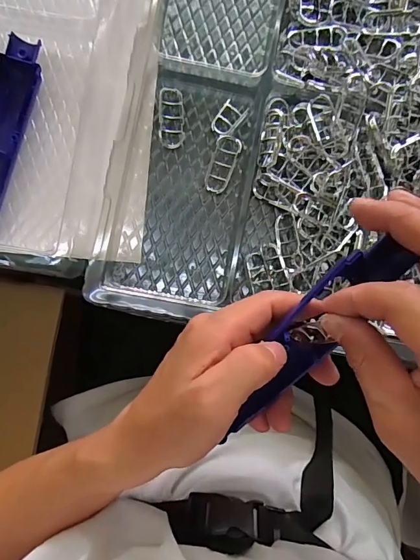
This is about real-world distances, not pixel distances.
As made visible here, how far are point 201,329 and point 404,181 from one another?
0.228 metres

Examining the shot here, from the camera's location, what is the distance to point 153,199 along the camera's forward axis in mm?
350

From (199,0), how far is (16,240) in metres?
0.276

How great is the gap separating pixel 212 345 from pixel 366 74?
28.3 cm

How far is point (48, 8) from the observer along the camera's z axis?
354mm

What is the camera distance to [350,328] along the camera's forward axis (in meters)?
0.205

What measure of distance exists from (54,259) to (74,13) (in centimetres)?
22.6

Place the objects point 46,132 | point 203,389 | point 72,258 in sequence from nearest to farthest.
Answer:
point 203,389 < point 72,258 < point 46,132

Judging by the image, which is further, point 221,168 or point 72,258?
point 221,168

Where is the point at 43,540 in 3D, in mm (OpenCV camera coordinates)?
(-117, 183, 275)

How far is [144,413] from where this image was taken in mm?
228

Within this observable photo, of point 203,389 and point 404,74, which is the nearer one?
point 203,389

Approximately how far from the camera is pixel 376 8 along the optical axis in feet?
1.148

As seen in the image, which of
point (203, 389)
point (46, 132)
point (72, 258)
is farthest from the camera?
point (46, 132)

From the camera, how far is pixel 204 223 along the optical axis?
351 mm

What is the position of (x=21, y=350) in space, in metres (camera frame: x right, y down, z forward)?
(-0.339, 0.126, 0.704)

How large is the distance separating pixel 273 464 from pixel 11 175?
33.3 centimetres

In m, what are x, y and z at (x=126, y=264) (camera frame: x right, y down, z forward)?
(-0.072, -0.014, 0.340)

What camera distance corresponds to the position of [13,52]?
0.333m

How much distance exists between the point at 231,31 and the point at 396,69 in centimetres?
15.2

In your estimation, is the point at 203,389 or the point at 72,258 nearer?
the point at 203,389

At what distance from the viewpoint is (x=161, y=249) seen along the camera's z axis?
34.7cm

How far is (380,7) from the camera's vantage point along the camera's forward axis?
0.351 m
